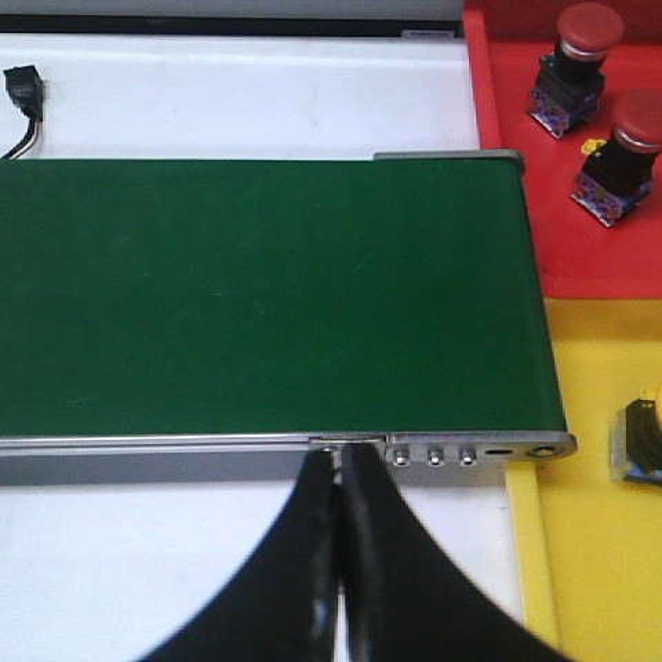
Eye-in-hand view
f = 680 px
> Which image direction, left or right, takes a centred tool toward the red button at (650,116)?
right
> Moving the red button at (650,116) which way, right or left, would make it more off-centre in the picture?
right
